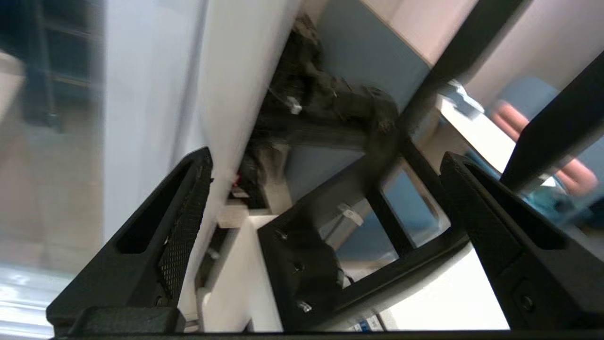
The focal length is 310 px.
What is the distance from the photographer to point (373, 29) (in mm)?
1208

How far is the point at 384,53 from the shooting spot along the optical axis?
46.66 inches

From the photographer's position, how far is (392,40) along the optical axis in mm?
1180

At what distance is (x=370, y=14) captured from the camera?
1225mm
